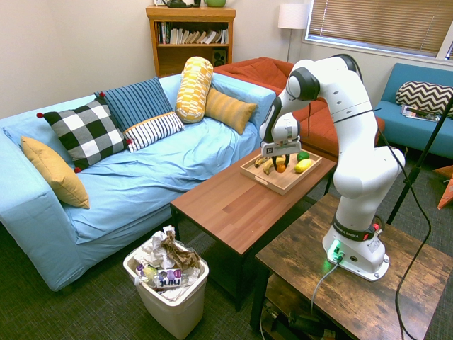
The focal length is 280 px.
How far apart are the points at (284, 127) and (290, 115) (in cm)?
8.3
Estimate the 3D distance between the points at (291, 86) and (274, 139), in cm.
25.6
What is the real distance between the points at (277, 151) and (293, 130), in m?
0.204
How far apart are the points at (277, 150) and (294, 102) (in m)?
0.387
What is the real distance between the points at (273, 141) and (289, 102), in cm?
21.3
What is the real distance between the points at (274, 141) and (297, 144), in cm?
21.8
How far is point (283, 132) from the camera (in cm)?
121.4
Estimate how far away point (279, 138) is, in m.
1.223
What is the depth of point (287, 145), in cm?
139.4
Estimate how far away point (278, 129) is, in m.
1.208
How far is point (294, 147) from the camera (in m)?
1.401
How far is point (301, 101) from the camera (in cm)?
103.5
